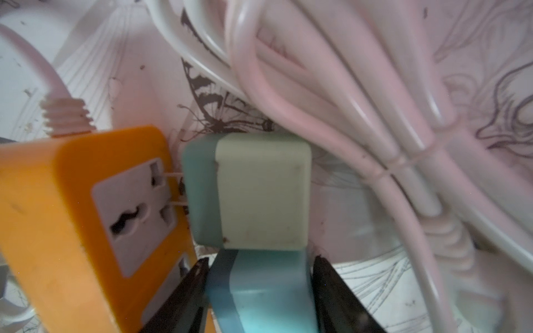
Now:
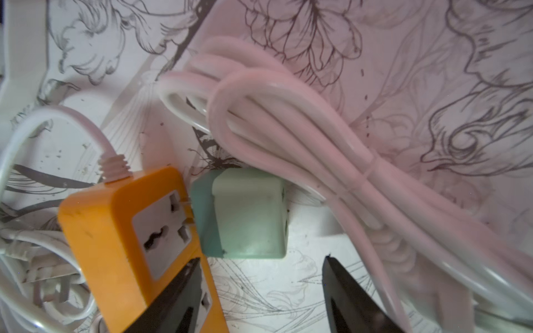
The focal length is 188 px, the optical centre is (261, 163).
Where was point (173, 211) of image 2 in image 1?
[154, 185]
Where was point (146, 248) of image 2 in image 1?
[114, 233]
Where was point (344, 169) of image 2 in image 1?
[417, 129]
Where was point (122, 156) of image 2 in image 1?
[82, 103]
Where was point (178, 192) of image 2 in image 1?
[162, 162]
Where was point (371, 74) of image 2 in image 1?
[435, 16]
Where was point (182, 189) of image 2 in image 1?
[167, 159]
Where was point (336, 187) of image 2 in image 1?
[393, 157]
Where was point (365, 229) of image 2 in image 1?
[415, 216]
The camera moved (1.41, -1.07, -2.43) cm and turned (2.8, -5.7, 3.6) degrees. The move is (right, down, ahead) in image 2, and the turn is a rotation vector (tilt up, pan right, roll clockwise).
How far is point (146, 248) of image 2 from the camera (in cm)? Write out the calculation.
Match in image 1: (114, 233)
Lens distortion: small
Without the rotation = (114, 233) rotated by (-2.8, 5.7, -3.6) degrees = (144, 247)
Disparity in x = 144 - 146 = -2 px, too small to triangulate
Depth by eye ≈ 9.3 cm
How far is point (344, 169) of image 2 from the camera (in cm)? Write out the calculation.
Match in image 1: (417, 129)
Lens distortion: small
Without the rotation = (417, 129) rotated by (-2.8, 5.7, -3.6) degrees = (447, 125)
Disparity in x = 447 - 344 = 103 px
Pixels from centre = 447 - 261 = 186 px
Depth = (focal length · move right - pixels from centre · move ahead) / disparity = (188 · 1.41 - 186 · (-2.43)) / 103 = (265.08 - (-451.98)) / 103 = 717.06 / 103 = 7.0 cm
